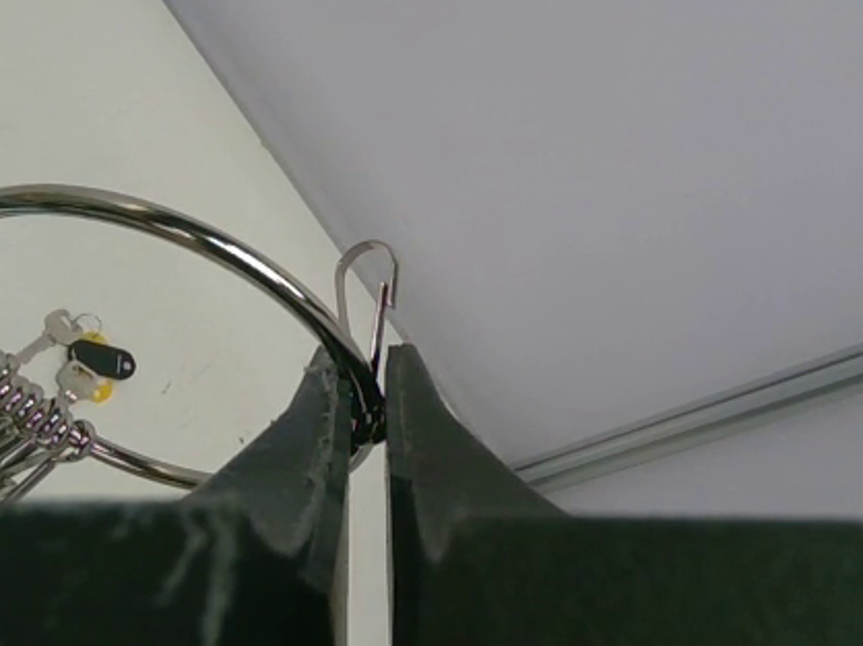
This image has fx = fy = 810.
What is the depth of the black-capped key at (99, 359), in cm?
54.8
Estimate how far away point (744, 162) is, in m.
0.68
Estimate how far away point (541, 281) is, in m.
0.79
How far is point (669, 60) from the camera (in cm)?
66.5
